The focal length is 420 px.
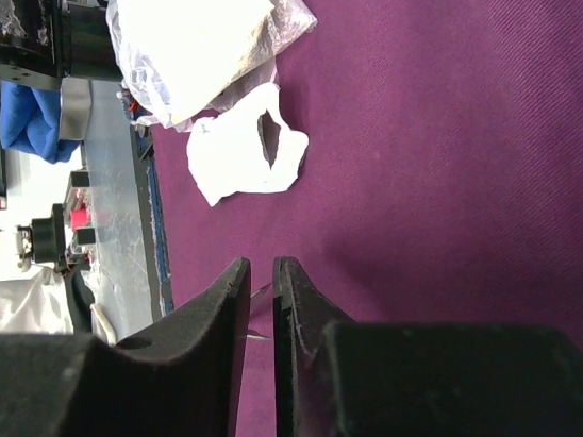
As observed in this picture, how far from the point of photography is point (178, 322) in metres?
0.084

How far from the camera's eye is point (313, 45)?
0.163 metres

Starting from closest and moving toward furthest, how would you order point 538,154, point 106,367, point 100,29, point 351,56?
point 106,367
point 538,154
point 351,56
point 100,29

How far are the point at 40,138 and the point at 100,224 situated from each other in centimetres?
19.1

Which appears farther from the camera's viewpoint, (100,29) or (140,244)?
(140,244)

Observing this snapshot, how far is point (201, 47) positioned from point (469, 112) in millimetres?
131

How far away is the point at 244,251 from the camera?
0.748 ft

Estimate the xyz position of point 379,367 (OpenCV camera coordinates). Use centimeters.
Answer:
(0.7, 1.1, 3.2)

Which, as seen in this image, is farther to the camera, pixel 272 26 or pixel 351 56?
pixel 272 26

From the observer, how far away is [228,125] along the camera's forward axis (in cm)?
20.6

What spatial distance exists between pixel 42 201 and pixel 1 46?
3.533 feet

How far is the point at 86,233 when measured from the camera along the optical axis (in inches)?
29.70

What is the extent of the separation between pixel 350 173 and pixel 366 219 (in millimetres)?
18

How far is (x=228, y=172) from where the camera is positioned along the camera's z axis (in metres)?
0.213

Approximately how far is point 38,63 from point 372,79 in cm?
29.9

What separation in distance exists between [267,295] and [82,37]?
27.6cm

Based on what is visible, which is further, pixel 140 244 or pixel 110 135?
pixel 110 135

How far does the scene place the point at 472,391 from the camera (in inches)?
1.22

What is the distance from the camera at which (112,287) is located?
0.629 metres

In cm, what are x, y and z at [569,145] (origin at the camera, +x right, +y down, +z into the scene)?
(6.0, -1.6, 9.1)

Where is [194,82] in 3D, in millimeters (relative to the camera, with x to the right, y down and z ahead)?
(-47, -65, 198)

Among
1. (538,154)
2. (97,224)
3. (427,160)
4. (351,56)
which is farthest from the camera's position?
(97,224)

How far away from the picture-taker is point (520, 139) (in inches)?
3.90
